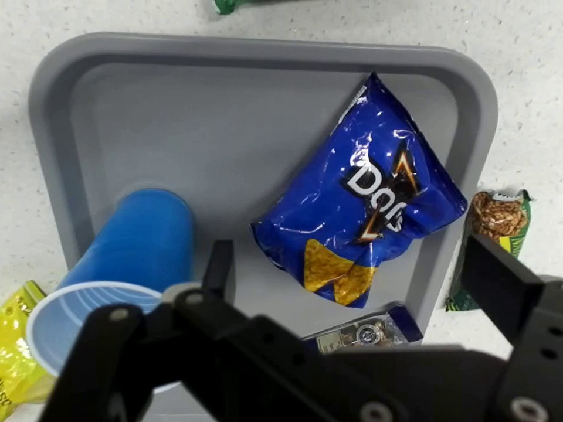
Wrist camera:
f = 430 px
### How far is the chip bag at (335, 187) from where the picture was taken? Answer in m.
0.276 m

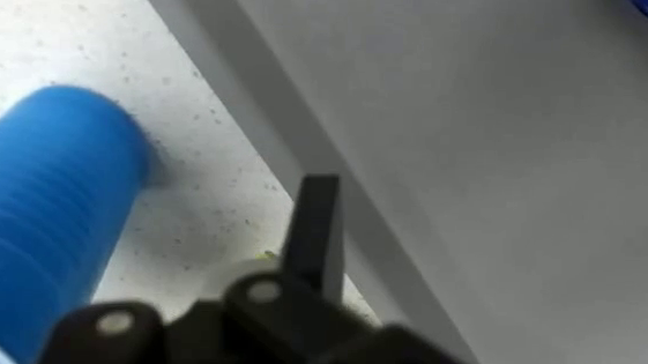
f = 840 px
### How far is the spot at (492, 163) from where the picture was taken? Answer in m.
0.308 m

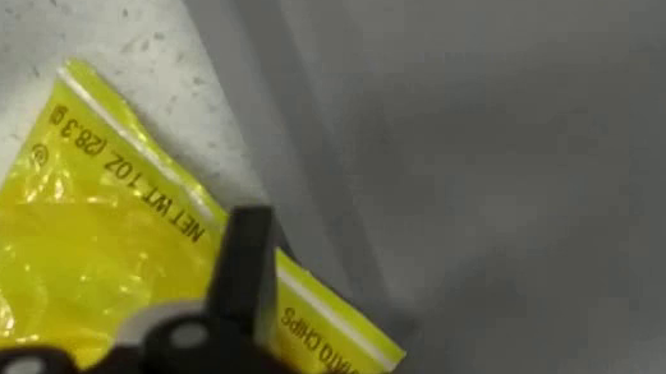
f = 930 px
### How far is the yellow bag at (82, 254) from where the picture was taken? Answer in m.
0.253 m

